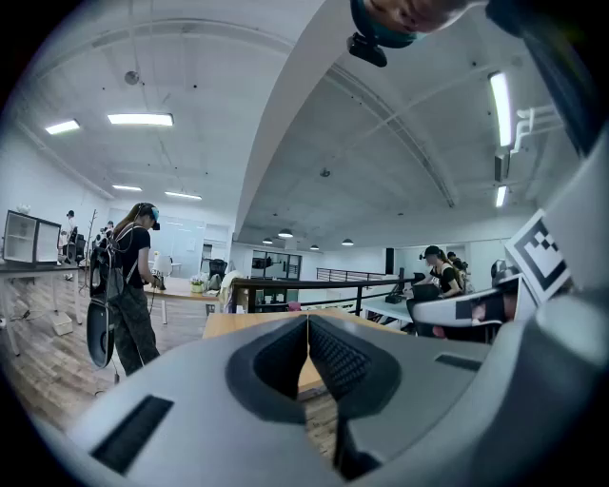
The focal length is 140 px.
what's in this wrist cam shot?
A fisheye view past a grey gripper with dark textured jaws into a bright white workspace, where people in dark tops and headgear are working at tables.
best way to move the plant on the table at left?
Grip the pot, keep it upright
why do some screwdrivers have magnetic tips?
The magnet holds steel screws on the tip so they don't drop while you're starting them.
What is the distance between the camera and the desk at (225, 323) in centimeters? No need to be exact. Number only.
78
